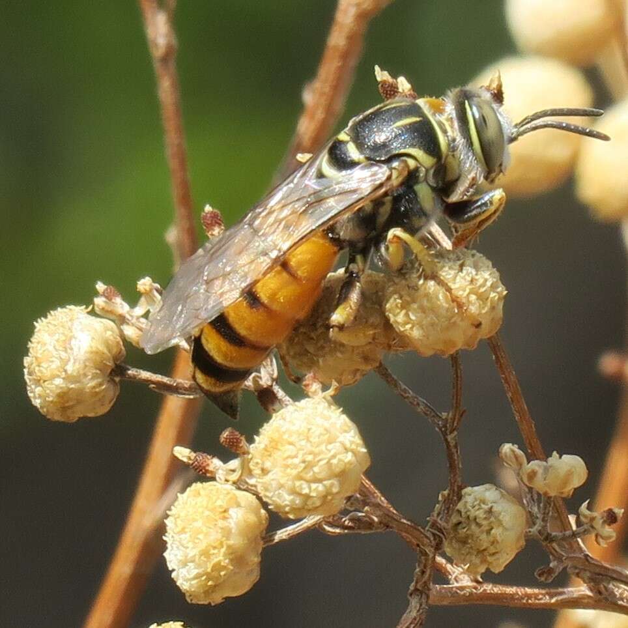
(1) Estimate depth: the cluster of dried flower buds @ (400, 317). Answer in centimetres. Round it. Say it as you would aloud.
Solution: five centimetres
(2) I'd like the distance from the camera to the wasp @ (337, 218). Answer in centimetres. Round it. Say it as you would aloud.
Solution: five centimetres
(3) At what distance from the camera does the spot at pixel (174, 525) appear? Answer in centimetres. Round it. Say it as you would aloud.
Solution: five centimetres
